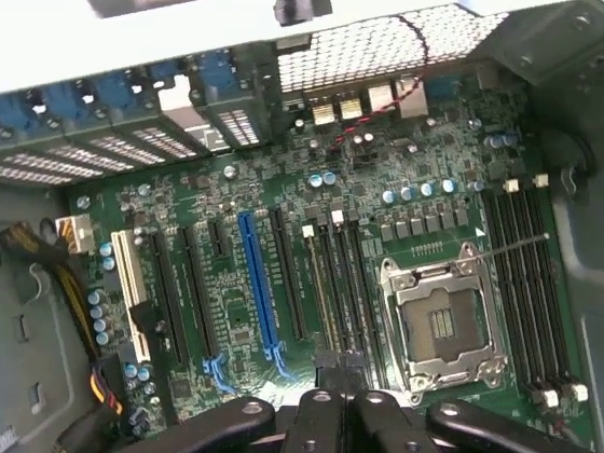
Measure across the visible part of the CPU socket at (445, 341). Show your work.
Actual size ≈ 8.3 cm
Edges: (430, 265), (455, 385)
Size in the image = √((455 - 430)² + (385 - 265)²) = 123 px
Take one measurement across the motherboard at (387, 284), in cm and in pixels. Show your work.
Actual size ≈ 32.0 cm
Edges: (97, 338), (558, 253)
Size in the image = √((558 - 97)² + (338 - 253)²) = 469 px
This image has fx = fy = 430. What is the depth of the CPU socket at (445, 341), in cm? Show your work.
Depth = focal length · actual size / size in the image = 430 · 8.3 / 123 = 29.0 cm
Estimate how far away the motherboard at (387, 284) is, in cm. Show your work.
Depth = focal length · actual size / size in the image = 430 · 32.0 / 469 = 29.3 cm
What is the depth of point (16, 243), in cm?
21.7
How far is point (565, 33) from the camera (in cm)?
19.3
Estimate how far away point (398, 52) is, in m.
0.223
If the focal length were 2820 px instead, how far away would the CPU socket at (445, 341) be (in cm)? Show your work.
Depth = focal length · actual size / size in the image = 2820 · 8.3 / 123 = 190.3 cm
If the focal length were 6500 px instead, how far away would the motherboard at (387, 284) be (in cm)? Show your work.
Depth = focal length · actual size / size in the image = 6500 · 32.0 / 469 = 443.5 cm
